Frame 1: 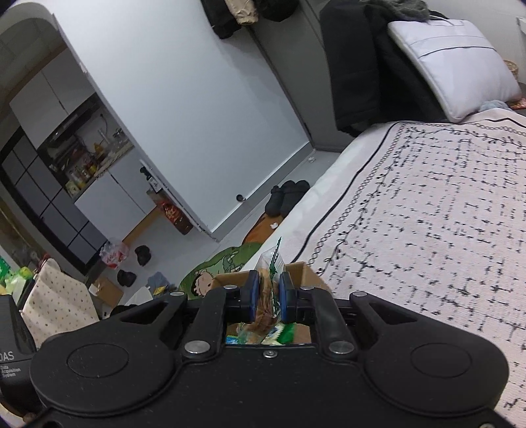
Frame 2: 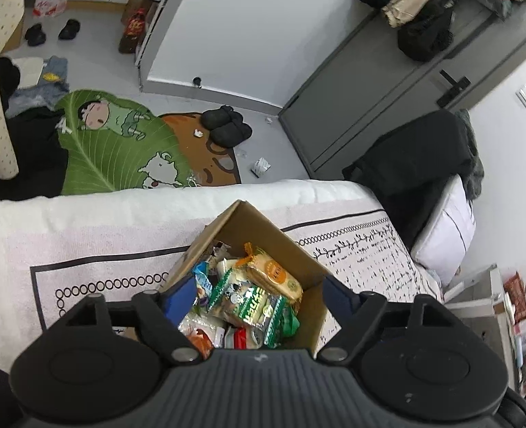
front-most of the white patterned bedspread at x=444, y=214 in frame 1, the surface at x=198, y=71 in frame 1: white patterned bedspread at x=444, y=214 in frame 1
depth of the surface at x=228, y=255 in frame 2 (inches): 11.6
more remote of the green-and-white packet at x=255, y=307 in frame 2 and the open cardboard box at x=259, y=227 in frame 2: open cardboard box
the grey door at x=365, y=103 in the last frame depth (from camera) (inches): 44.3
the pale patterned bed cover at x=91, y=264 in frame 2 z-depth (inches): 8.7
